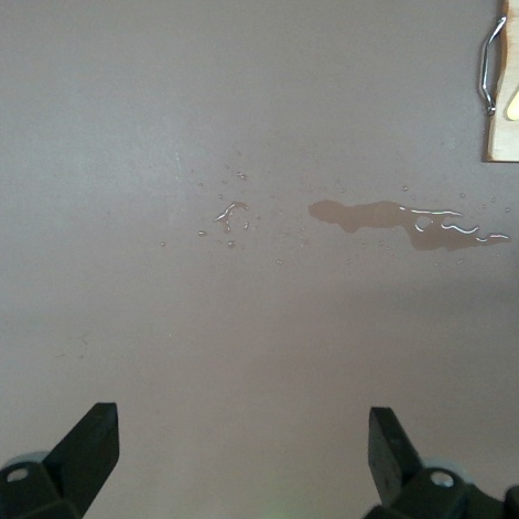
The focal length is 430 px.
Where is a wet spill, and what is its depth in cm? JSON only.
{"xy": [428, 228], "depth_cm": 58.6}
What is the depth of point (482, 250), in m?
0.59
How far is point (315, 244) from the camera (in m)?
0.59
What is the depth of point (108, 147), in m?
0.58
